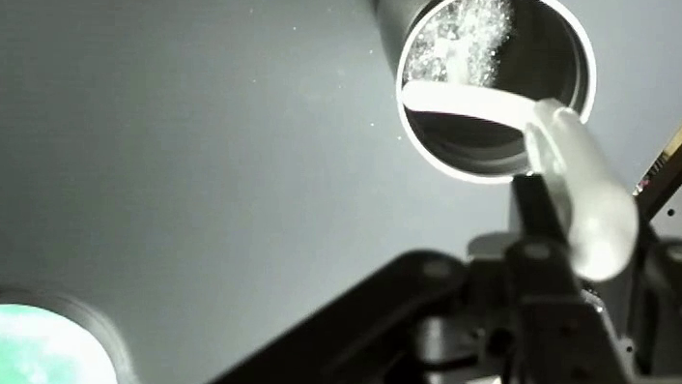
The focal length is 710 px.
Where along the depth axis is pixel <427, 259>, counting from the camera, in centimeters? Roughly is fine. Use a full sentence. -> The distance between the lens and pixel <427, 259> is 12 cm.
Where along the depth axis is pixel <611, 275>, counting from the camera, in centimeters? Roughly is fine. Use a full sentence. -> The distance between the lens and pixel <611, 275> is 14 cm.
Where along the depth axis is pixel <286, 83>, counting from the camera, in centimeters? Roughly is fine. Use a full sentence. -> The distance between the lens and pixel <286, 83> is 52 cm.
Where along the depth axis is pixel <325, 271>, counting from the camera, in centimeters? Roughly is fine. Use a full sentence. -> The distance between the lens and pixel <325, 271> is 58 cm.
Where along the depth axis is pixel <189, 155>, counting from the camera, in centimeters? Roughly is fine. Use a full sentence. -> The distance between the lens and pixel <189, 155> is 55 cm.
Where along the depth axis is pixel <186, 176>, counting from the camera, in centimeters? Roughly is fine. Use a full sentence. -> The distance between the lens and pixel <186, 176> is 56 cm.
